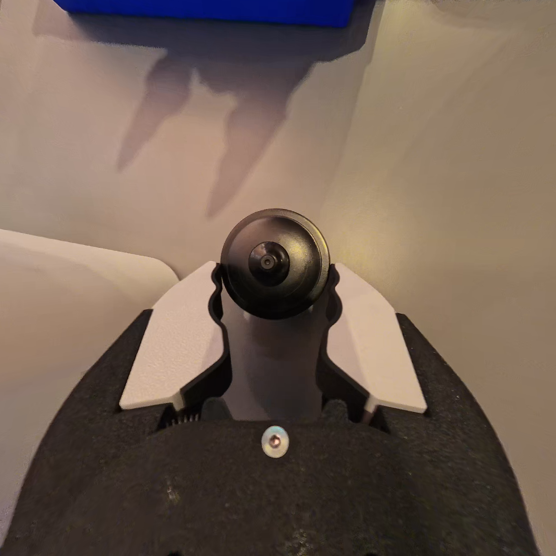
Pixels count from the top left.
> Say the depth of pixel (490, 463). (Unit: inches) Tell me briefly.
Its depth is about 2.0 inches.
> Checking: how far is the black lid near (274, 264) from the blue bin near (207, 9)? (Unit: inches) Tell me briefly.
Somewhere around 8.7 inches.
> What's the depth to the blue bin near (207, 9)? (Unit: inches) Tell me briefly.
Its depth is about 7.3 inches.
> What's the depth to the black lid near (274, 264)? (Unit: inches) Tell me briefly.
4.8 inches.
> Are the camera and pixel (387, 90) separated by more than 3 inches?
Yes
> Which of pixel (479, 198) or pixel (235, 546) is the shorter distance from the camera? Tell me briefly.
Should be pixel (235, 546).
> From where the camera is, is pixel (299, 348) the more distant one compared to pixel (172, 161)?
No
